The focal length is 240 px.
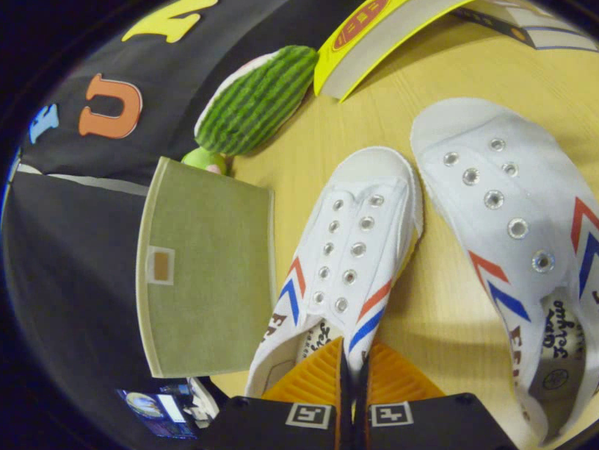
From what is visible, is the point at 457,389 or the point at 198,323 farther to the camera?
the point at 198,323

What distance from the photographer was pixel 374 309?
0.367 ft

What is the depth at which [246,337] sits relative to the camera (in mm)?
235

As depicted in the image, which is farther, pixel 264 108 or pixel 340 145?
pixel 264 108

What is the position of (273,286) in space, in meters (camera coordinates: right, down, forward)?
(-0.034, 0.085, 0.281)

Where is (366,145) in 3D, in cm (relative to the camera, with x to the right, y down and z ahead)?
(6.4, -9.4, 22.1)

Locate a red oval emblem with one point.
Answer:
(360,25)

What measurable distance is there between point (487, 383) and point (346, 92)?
0.368 meters

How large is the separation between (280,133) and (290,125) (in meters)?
0.026

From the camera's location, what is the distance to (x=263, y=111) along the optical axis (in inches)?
13.05

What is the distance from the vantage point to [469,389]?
0.278 ft

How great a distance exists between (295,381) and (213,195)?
244 mm

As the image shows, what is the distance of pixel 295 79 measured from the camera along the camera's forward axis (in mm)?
289

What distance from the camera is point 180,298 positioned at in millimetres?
207

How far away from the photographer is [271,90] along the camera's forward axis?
0.298m

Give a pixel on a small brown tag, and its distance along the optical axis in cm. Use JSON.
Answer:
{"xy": [161, 266], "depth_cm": 20.4}

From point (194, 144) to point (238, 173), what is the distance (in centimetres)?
43.5

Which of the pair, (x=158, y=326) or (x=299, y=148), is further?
(x=299, y=148)

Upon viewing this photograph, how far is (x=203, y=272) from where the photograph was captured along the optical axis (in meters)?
0.234
